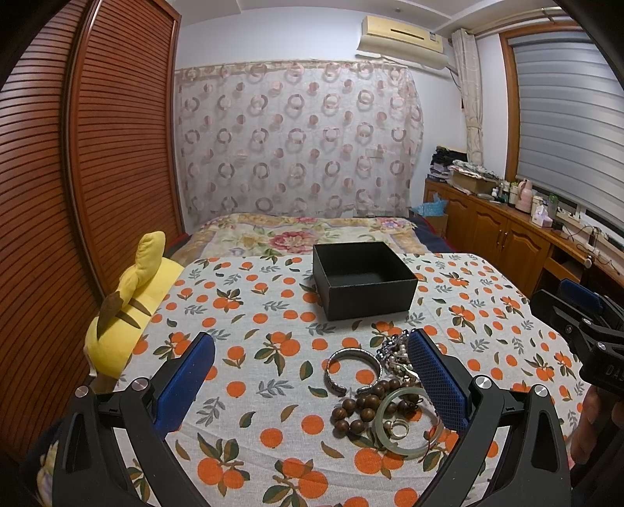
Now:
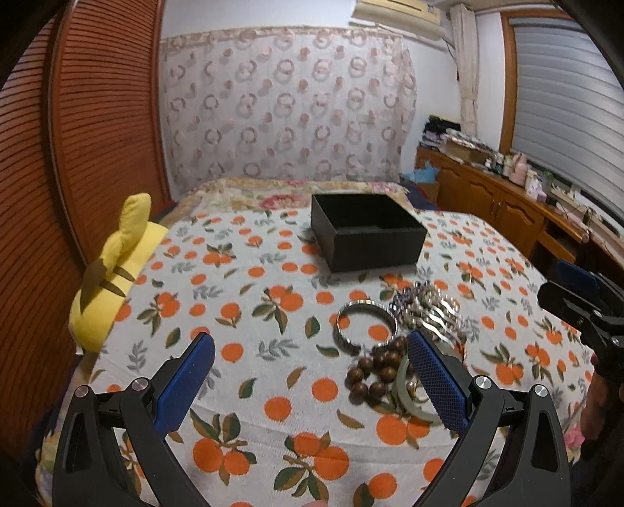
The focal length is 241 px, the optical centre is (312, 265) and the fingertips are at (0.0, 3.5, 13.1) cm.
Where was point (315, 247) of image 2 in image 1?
[315, 295]
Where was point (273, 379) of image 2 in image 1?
[269, 413]
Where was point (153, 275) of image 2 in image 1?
[168, 315]
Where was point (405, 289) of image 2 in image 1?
[394, 336]
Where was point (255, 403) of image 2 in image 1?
[253, 432]
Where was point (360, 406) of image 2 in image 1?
[342, 440]
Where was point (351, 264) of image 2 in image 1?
[345, 313]
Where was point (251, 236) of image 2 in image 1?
[257, 283]
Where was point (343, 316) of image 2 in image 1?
[334, 361]
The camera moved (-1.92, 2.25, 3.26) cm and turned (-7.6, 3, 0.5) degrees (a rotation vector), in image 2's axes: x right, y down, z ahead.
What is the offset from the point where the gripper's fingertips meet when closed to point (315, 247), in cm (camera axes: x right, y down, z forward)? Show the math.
Match in image 1: (315, 295)
Lens distortion: small
With the camera's turn undone = (315, 295) rotated by (7.6, -3, -0.5) degrees = (303, 263)
Disparity in y = 263 - 247 = 16 px
Pixels from centre = 263 - 265 = -2 px
Depth = (focal length × move down - pixels from centre × move ahead) / disparity = (241 × 2.25 - (-2) × 3.26) / 16 = (542.25 - (-6.52)) / 16 = 548.77 / 16 = 34.3 cm
Right of the camera = (x - centre x) × depth / focal length = (315 - 312) × 34.3 / 241 = 0.4 cm
Down from the camera = (y - centre y) × depth / focal length = (247 - 265) × 34.3 / 241 = -2.6 cm
Offset = (right, down, depth) - fingertips = (0.4, -2.6, 34.3) - (0.0, 3.5, 13.1) = (0.4, -6.1, 21.2) cm
Between the fingers? no
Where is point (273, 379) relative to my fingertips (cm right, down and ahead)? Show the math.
Match in image 1: (269, 413)
Lens distortion: too large to triangulate
Estimated depth ≈ 18.0 cm
Right of the camera ≈ -3.2 cm
Down from the camera ≈ 9.3 cm
Offset = (right, down, depth) - fingertips = (-3.2, 9.3, 18.0) - (0.0, 3.5, 13.1) = (-3.2, 5.8, 4.9) cm
Between the fingers? no
